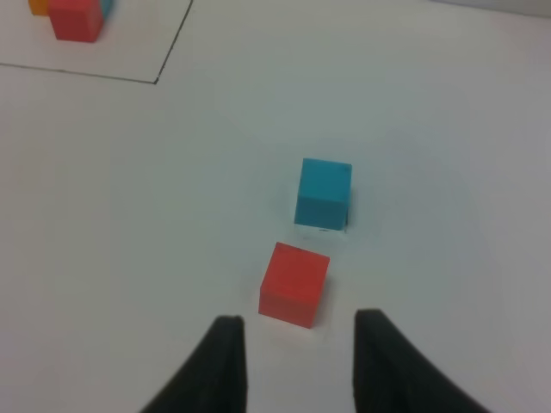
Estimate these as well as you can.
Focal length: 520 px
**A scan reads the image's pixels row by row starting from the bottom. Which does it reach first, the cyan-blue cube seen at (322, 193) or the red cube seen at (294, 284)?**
the red cube

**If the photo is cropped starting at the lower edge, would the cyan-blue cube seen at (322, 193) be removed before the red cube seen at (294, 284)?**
no

